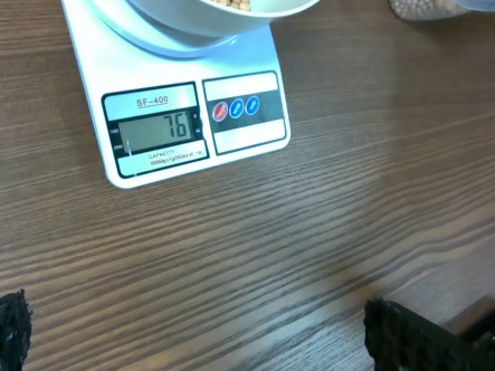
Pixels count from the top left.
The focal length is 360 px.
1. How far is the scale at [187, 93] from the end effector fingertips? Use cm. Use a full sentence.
The Euclidean distance from the gripper fingertips to the scale at [187, 93] is 18.7 centimeters.
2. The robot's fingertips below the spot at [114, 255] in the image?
Yes.
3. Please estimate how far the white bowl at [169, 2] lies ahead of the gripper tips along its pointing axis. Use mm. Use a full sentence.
Depth-wise, along the approach, the white bowl at [169, 2] lies in front of the fingers by 136 millimeters.
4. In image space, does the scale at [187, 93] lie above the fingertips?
Yes.
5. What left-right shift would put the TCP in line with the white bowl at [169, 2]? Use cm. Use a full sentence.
The lateral shift required before the jaws line up with the white bowl at [169, 2] is 1.9 centimeters left.
